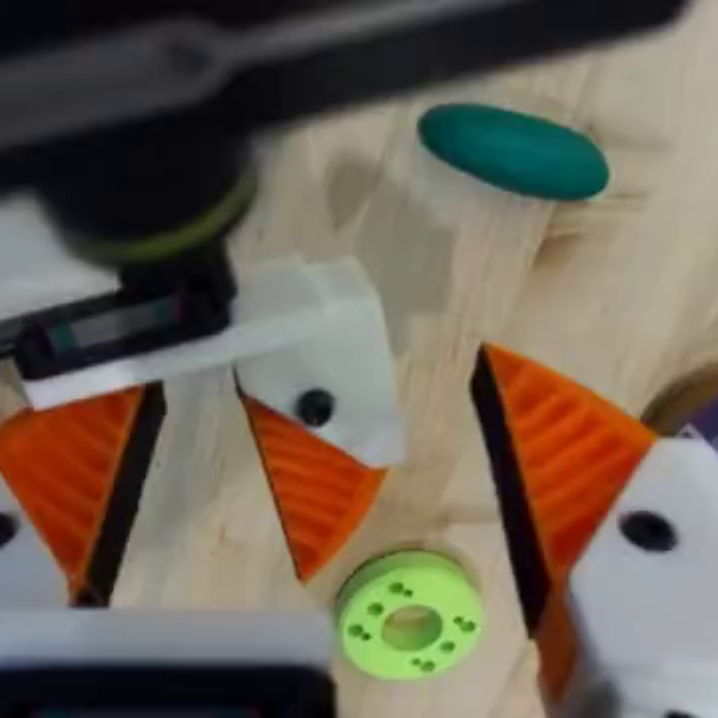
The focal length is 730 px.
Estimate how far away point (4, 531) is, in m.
0.123
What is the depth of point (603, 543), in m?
0.119
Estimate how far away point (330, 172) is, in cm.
34.3
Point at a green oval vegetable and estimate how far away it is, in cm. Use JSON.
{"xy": [513, 148], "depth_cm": 31.6}
